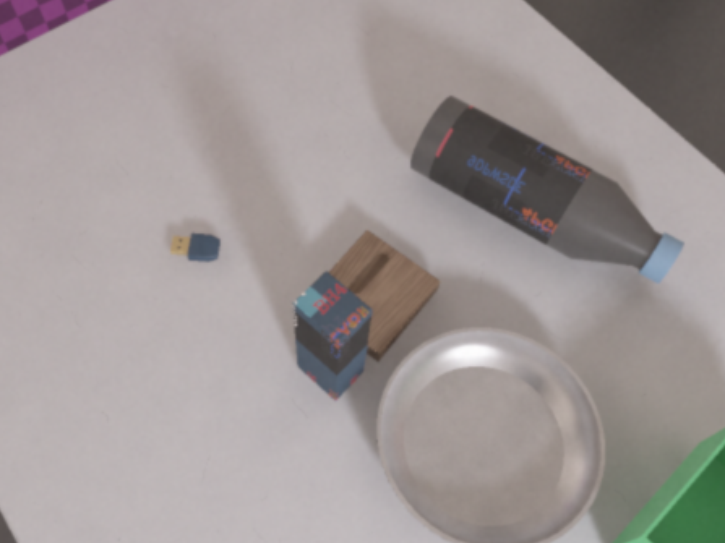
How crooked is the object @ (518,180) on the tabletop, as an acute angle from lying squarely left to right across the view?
34 degrees.

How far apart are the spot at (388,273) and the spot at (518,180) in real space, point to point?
99 millimeters.

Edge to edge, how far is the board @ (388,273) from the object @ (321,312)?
9 millimeters.

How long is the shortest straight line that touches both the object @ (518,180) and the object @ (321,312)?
126 millimeters.

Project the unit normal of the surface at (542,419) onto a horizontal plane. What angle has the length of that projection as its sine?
0 degrees.

